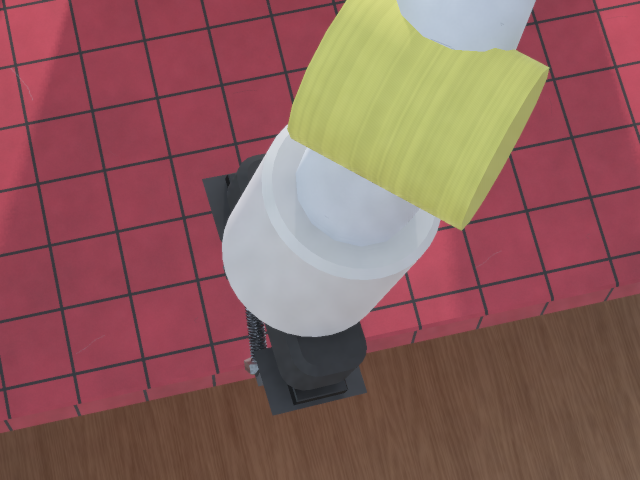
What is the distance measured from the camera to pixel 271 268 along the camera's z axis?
586 millimetres

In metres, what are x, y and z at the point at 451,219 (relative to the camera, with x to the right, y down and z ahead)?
(0.040, -0.006, 0.503)

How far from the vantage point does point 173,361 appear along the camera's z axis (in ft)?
3.171

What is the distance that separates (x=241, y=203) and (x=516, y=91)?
0.151 metres

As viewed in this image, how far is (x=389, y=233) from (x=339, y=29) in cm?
9.7

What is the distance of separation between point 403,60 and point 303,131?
40mm

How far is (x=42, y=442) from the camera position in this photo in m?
1.665

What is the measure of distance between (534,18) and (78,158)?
305 mm

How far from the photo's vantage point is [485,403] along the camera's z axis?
5.556ft

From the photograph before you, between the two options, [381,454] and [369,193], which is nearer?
[369,193]

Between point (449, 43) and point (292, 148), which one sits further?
point (292, 148)

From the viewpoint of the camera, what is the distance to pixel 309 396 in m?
0.650

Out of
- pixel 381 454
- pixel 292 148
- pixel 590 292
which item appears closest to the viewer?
pixel 292 148

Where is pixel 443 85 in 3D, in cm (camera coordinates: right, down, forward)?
(3.7, -4.6, 48.5)

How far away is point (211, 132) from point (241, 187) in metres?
0.375

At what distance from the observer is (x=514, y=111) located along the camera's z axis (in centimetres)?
48.3

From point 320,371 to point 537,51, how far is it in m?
0.471

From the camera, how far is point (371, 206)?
537 millimetres

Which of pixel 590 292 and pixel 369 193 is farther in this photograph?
pixel 590 292

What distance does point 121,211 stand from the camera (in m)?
0.998

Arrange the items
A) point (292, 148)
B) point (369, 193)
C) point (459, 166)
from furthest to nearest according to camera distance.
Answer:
point (292, 148) > point (369, 193) > point (459, 166)

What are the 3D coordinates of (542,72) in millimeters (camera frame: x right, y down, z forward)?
(67, -51, 494)

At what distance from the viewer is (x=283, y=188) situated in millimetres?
569
